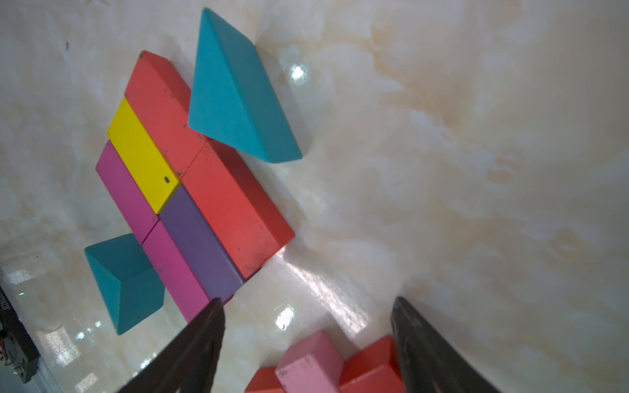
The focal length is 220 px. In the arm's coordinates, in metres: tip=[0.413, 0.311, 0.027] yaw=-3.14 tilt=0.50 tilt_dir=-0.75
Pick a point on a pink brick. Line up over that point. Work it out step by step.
Pink brick: at (310, 361)
Going straight down, the gripper lands at: (320, 292)
Gap right in the image ≈ 0.000 m
Gap up in the image ≈ -0.024 m
Image right, in the arm's axes = (cos(yaw), sin(yaw)) = (cos(-3.14), sin(-3.14)) = (-1.000, -0.002)
Image up, in the arm's axes = (-sin(yaw), cos(yaw)) = (0.002, -1.000)
Move = gap right × image right + gap up × image up = 0.000 × (-1.000, -0.002) + (-0.024) × (0.002, -1.000) = (0.000, 0.024) m
New position = tip + move = (0.413, 0.311) + (0.000, 0.024) = (0.413, 0.335) m
Length of the move = √(0.000² + 0.024²) = 0.024 m
Lined up before moving (within 0.02 m)? 0.024 ≥ 0.02, so no
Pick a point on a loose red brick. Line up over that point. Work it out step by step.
Loose red brick: at (371, 370)
Going straight down, the gripper lands at: (320, 292)
Gap right in the image ≈ 0.027 m
Gap up in the image ≈ -0.020 m
Image right, in the arm's axes = (cos(yaw), sin(yaw)) = (cos(-3.14), sin(-3.14)) = (-1.000, -0.002)
Image up, in the arm's axes = (-sin(yaw), cos(yaw)) = (0.002, -1.000)
Move = gap right × image right + gap up × image up = 0.027 × (-1.000, -0.002) + (-0.020) × (0.002, -1.000) = (-0.027, 0.020) m
New position = tip + move = (0.413, 0.311) + (-0.027, 0.020) = (0.386, 0.331) m
Length of the move = √((-0.027)² + 0.020²) = 0.034 m
Lined up before moving (within 0.02 m)? 0.034 ≥ 0.02, so no
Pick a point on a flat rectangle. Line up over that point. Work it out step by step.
Flat rectangle: at (190, 203)
Going straight down, the gripper lands at: (320, 292)
Gap right in the image ≈ -0.067 m
Gap up in the image ≈ 0.039 m
Image right, in the arm's axes = (cos(yaw), sin(yaw)) = (cos(-3.14), sin(-3.14)) = (-1.000, -0.002)
Image up, in the arm's axes = (-sin(yaw), cos(yaw)) = (0.002, -1.000)
Move = gap right × image right + gap up × image up = -0.067 × (-1.000, -0.002) + 0.039 × (0.002, -1.000) = (0.067, -0.039) m
New position = tip + move = (0.413, 0.311) + (0.067, -0.039) = (0.480, 0.272) m
Length of the move = √(0.067² + (-0.039)²) = 0.078 m
Lined up before moving (within 0.02 m)? 0.078 ≥ 0.02, so no
